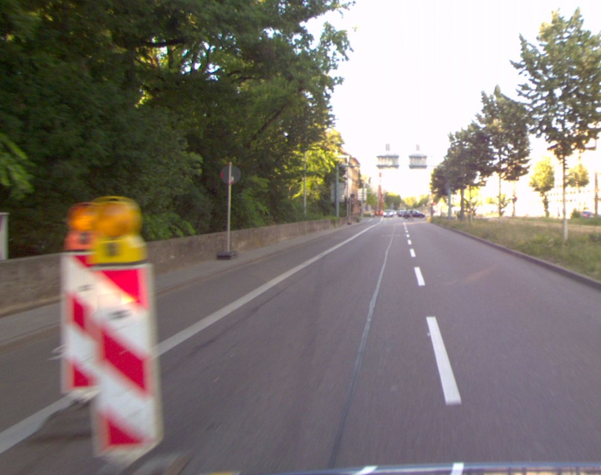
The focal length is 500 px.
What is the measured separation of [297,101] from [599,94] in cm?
1467

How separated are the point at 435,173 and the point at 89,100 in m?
46.3

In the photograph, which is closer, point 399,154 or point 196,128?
point 196,128

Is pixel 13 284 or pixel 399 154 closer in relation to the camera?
pixel 13 284

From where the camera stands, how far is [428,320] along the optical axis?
716cm

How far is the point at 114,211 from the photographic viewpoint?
13.3m

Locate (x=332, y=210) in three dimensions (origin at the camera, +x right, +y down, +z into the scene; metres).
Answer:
(3.65, -2.69, 50.43)

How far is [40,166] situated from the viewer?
435 inches

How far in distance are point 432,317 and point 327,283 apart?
455cm

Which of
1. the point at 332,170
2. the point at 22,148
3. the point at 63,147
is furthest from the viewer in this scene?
the point at 332,170

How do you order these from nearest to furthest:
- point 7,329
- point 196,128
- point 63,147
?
point 7,329
point 63,147
point 196,128

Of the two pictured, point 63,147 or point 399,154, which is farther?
point 399,154

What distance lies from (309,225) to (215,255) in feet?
49.5

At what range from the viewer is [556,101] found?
13.7m

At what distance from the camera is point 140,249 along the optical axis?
12510mm

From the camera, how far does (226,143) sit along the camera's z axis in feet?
70.2

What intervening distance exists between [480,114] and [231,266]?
584 inches

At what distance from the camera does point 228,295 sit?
11.3 m

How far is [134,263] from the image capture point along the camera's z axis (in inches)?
479

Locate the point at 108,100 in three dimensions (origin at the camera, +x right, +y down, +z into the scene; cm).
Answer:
(-383, -301, 1251)

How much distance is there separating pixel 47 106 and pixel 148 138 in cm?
288

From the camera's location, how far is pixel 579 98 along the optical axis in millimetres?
12726

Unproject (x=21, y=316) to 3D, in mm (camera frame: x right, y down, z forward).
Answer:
(-3822, 1144, 9103)
